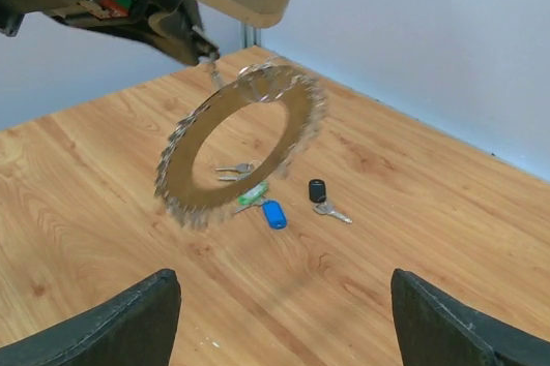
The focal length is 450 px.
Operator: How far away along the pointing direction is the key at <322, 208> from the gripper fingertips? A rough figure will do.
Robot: 29 centimeters.
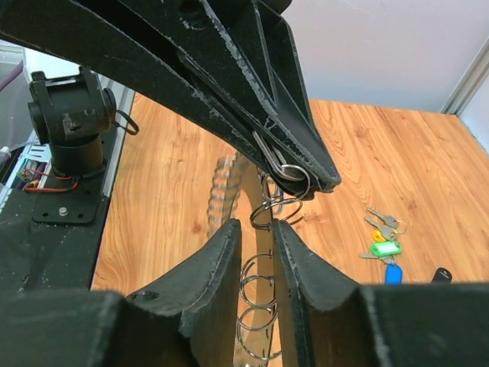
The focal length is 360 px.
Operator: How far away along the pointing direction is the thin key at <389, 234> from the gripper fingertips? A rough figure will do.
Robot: 20 centimeters.
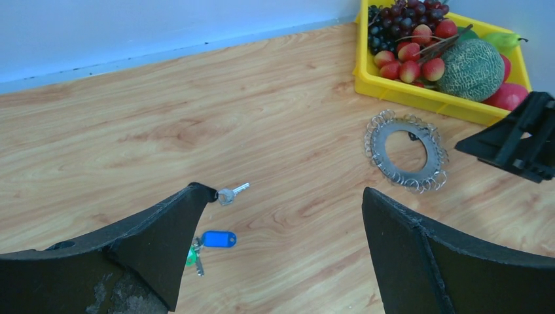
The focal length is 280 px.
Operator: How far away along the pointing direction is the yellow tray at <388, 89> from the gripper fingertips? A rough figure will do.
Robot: 35 centimeters.
